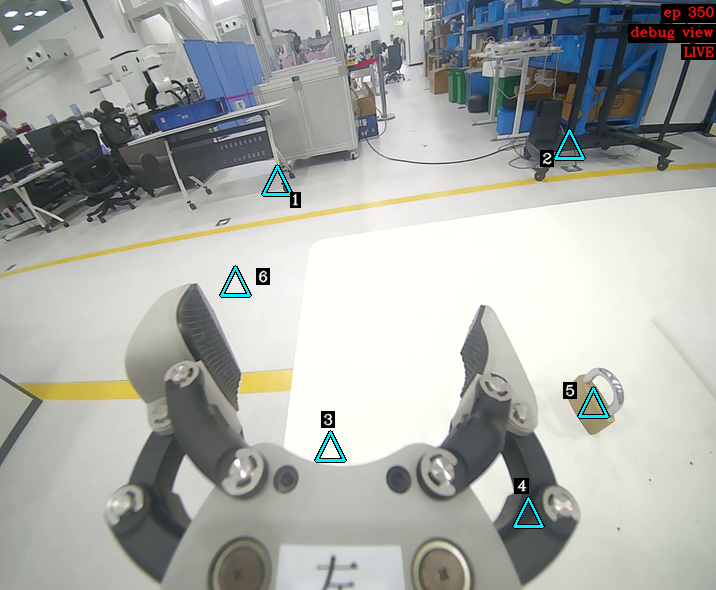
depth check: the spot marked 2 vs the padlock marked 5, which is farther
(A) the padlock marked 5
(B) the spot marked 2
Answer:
B
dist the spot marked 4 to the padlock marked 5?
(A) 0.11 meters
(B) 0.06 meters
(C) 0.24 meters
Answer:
C
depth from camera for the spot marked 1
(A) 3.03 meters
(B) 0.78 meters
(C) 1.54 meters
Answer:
A
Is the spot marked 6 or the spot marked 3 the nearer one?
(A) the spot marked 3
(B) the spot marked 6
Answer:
A
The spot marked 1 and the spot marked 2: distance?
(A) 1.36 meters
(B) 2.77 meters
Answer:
B
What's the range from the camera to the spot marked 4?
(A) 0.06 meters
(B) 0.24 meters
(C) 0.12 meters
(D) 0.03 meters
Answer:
A
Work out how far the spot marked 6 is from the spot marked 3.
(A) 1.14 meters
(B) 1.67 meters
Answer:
B
